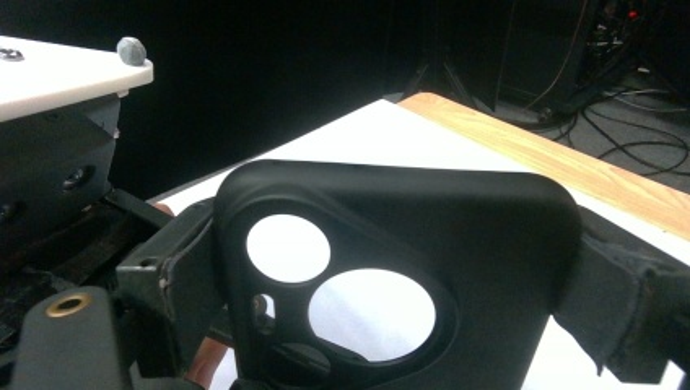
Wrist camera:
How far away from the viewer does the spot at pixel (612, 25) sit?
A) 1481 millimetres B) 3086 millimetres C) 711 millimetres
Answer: A)
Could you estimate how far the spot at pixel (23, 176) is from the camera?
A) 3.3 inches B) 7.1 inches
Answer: A)
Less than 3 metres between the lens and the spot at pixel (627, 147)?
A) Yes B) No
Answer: A)
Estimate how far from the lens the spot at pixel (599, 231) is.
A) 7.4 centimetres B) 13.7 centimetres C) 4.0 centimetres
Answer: A)
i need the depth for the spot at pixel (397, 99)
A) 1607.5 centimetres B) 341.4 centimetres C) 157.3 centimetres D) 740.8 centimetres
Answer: C)
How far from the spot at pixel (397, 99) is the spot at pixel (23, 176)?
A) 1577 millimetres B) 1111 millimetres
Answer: A)
